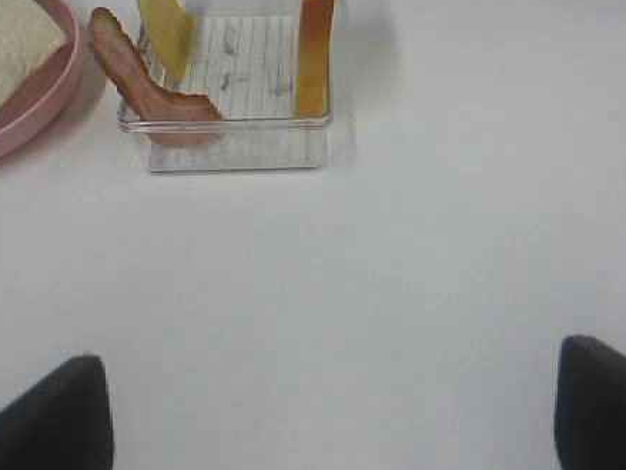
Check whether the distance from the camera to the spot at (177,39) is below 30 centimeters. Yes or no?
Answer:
No
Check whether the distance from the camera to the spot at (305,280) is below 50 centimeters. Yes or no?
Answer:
Yes
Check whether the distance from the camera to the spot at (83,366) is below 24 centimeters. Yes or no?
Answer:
Yes
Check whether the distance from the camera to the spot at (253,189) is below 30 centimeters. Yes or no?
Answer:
No
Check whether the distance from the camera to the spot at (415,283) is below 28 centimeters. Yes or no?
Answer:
No
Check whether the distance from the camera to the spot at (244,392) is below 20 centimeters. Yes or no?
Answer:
No
